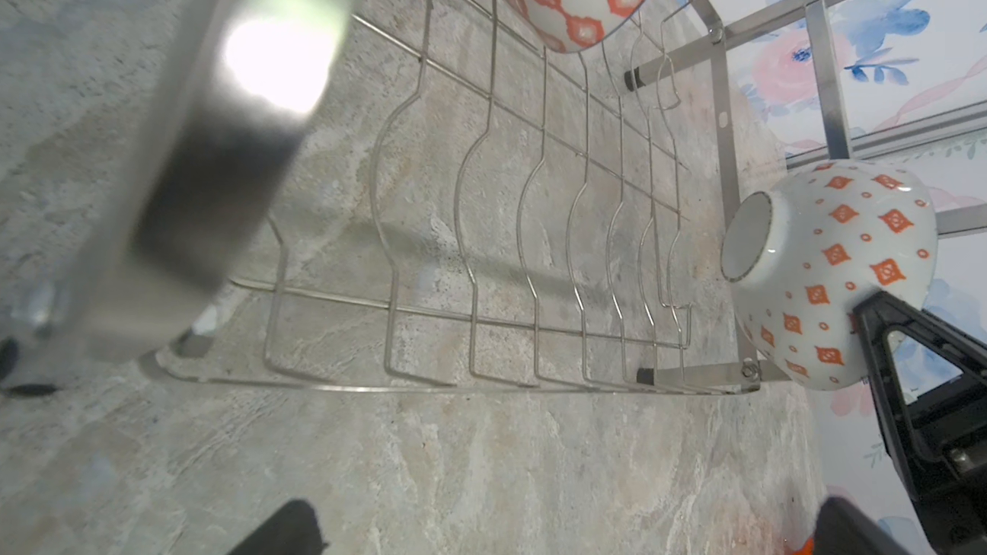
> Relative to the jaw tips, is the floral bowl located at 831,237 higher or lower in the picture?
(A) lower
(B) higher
(B)
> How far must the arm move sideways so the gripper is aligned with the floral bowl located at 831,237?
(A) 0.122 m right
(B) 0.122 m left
(A)
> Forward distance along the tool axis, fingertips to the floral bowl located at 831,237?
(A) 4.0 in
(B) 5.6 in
(B)
